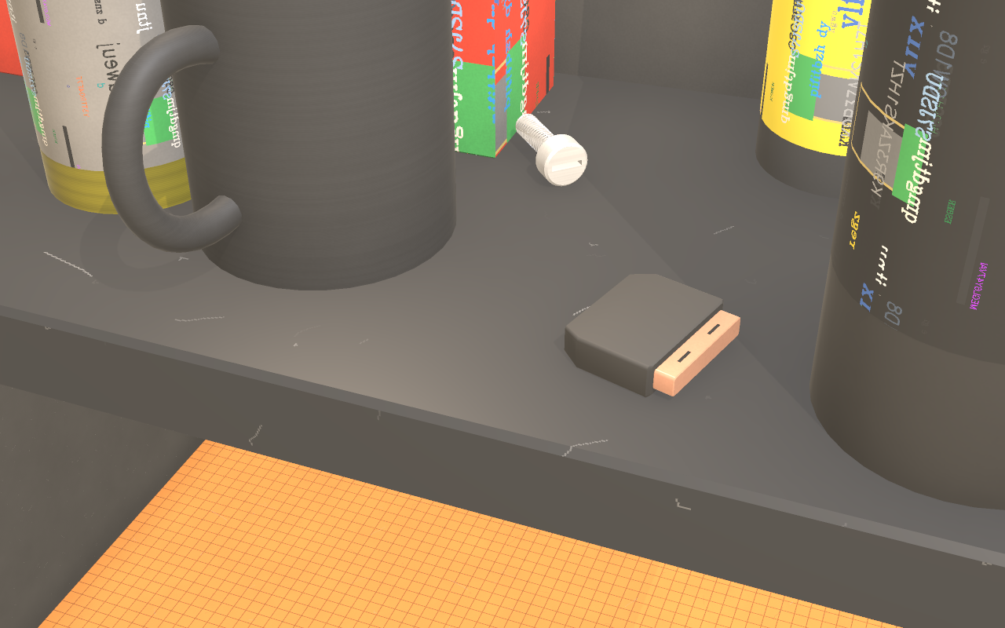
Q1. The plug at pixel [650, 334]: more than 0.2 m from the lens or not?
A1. Yes.

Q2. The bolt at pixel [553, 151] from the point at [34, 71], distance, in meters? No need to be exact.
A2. Close to 0.16 m.

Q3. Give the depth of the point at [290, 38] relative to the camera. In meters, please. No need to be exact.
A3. Its depth is about 0.33 m.

